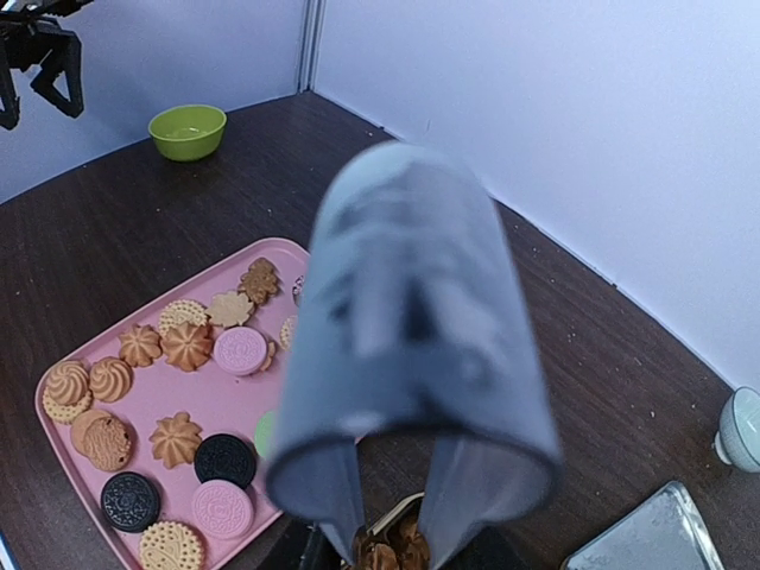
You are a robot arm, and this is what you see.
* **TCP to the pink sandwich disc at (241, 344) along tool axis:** 20.6 cm
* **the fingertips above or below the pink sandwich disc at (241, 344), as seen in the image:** below
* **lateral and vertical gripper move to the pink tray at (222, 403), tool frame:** 13.3 cm to the left, 12.1 cm down
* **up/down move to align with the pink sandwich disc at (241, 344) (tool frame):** 8.7 cm down
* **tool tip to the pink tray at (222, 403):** 24.7 cm
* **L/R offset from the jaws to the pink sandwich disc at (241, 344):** 12.1 cm to the left
